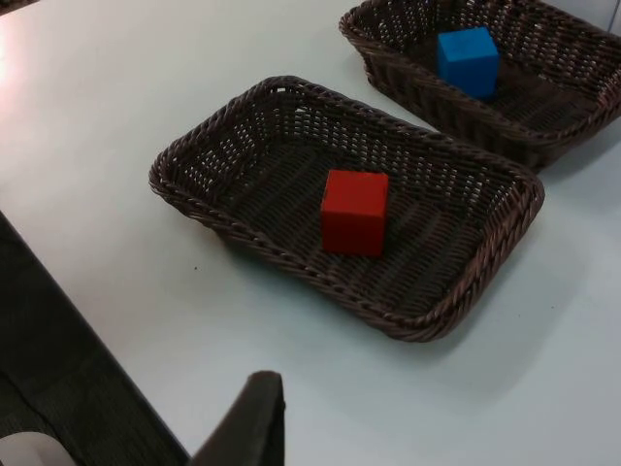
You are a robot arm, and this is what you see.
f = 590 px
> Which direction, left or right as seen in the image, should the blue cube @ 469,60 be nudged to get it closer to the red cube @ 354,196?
left
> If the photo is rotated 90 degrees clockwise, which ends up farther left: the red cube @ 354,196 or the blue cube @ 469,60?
the red cube
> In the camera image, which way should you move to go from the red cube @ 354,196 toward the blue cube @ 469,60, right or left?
right
